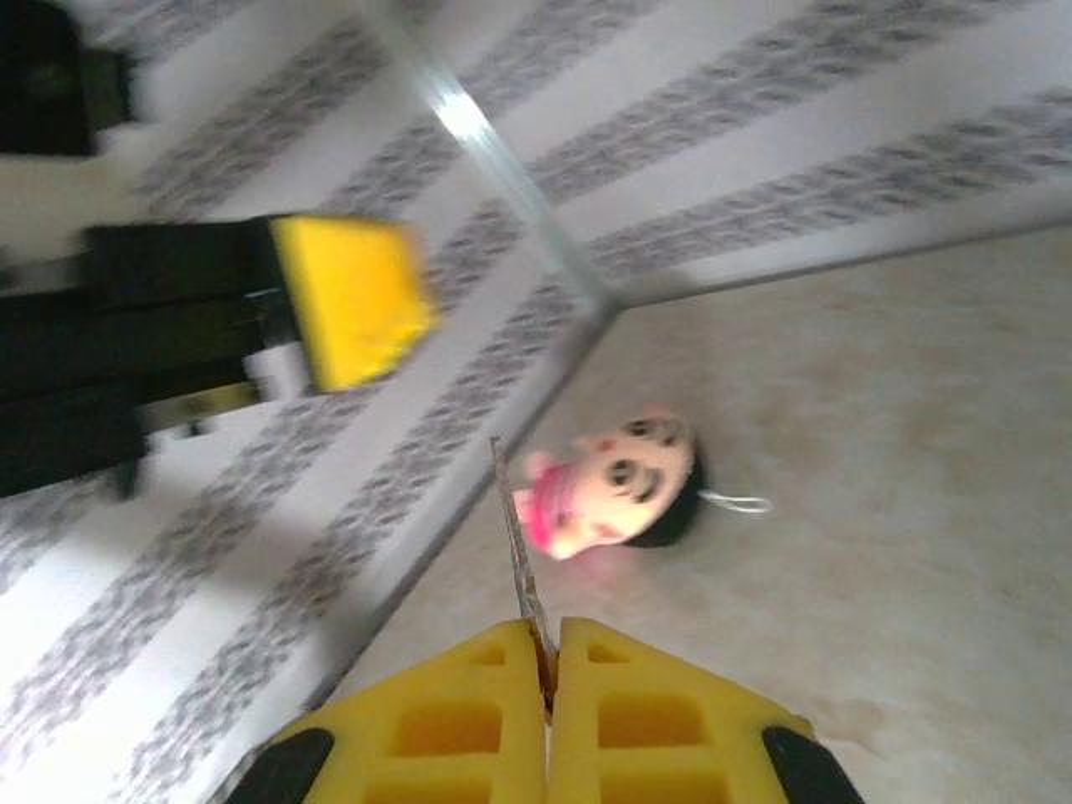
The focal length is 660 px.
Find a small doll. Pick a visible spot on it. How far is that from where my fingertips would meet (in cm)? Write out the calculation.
Where the fingertips would meet: pixel (540, 658), depth ≈ 9.3 cm
Small doll: pixel (633, 486), depth ≈ 49.7 cm
Forward = object depth − fingertip depth = 49.7 − 9.3 = 40.4 cm
Right of the fingertips ≈ 7.3 cm
Down from the fingertips ≈ 2.3 cm
Distance = √(forward² + right² + down²) = √(40.4² + 7.3² + 2.3²) = 41.1 cm
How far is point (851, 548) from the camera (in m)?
0.430
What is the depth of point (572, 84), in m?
0.724
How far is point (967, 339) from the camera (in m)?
0.492
